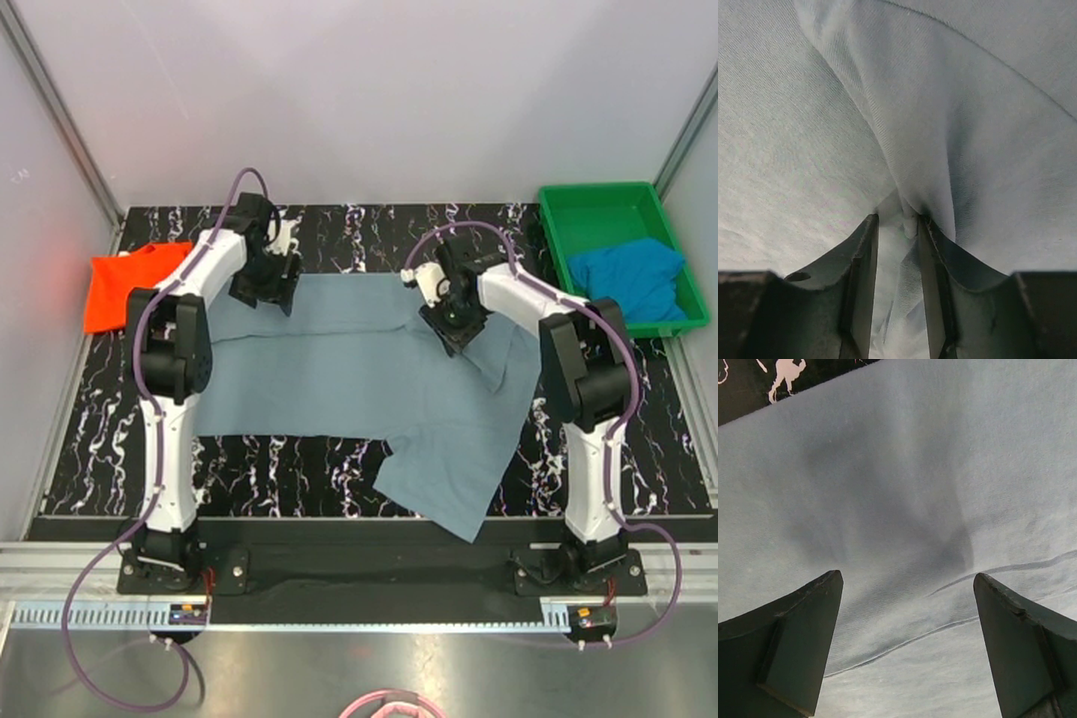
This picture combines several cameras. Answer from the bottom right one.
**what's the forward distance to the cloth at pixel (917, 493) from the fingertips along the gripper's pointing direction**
30 millimeters

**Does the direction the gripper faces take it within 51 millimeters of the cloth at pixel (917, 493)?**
yes

